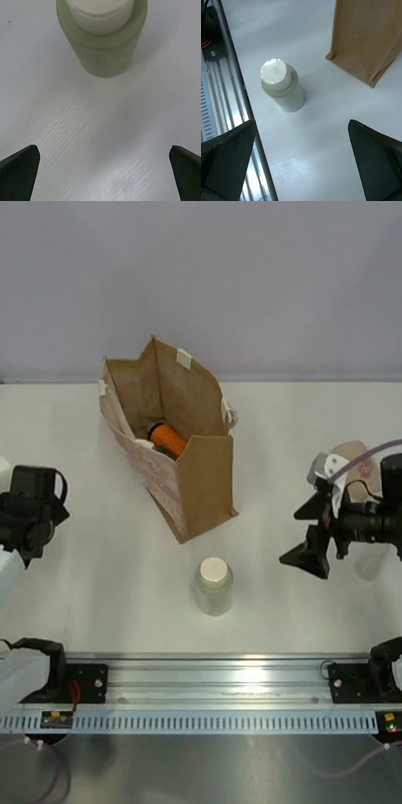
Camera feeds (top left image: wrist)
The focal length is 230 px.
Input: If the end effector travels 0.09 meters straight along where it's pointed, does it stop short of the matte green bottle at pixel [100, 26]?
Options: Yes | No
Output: No
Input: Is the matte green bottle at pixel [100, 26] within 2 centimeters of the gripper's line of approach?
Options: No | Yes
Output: No
